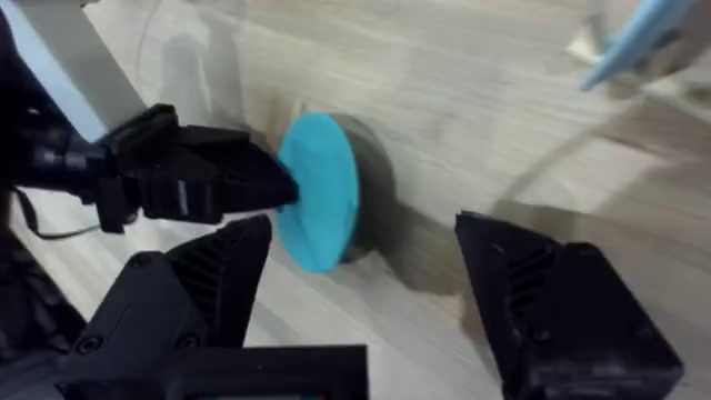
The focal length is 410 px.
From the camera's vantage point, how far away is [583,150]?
21.6 centimetres

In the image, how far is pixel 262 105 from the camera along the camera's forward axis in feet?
1.14

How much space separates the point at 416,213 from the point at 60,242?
0.59 m

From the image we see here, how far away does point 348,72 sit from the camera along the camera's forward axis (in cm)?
29.7

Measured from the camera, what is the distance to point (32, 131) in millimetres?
276

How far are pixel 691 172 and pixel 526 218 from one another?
78mm

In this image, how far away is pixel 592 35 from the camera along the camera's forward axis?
8.17 inches

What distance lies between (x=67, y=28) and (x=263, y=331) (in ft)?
0.90

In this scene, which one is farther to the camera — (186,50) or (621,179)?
(186,50)

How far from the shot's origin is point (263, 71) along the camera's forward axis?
34.4cm

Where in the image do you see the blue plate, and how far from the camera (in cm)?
(320, 189), 28.9 cm

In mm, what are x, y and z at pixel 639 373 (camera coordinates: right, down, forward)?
(69, 44, 100)

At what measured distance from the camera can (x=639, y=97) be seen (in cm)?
20.2

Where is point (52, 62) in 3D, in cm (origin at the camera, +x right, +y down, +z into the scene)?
(-18.9, -8.1, 24.9)

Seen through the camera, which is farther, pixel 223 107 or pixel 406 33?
pixel 223 107

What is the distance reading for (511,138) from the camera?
9.31 inches

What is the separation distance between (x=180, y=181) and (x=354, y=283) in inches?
5.60

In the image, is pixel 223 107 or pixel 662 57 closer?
pixel 662 57
